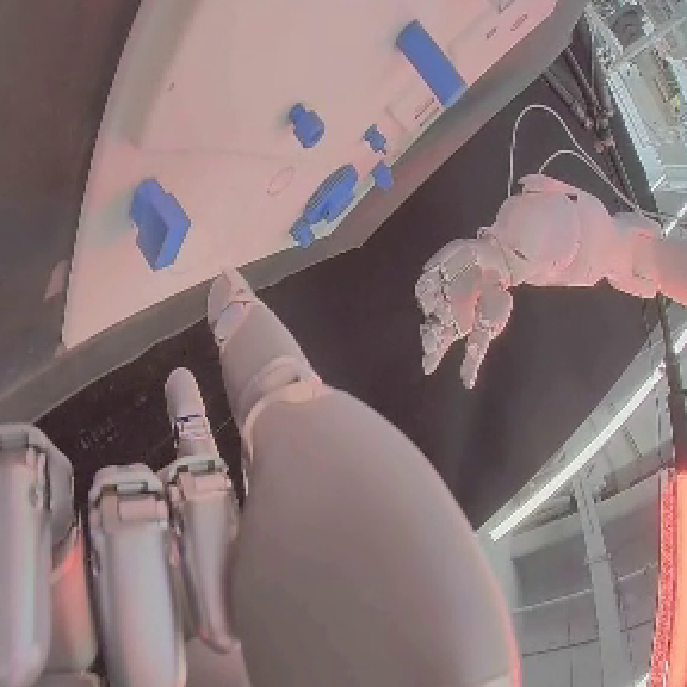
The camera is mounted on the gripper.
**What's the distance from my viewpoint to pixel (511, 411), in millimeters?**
1239 mm

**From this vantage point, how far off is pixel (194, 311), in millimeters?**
299 mm

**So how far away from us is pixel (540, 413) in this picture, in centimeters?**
124.2 cm

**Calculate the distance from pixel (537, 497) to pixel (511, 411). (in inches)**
56.7 in

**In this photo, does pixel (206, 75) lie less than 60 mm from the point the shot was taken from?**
no

